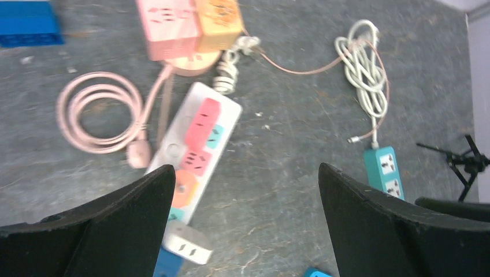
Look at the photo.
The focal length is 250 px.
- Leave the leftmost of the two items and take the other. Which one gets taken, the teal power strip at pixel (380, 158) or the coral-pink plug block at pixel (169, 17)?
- the teal power strip
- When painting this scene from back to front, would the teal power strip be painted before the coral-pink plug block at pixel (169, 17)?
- yes
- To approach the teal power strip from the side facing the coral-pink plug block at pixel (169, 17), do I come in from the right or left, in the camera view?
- left
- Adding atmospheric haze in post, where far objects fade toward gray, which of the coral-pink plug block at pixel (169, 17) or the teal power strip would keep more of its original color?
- the coral-pink plug block
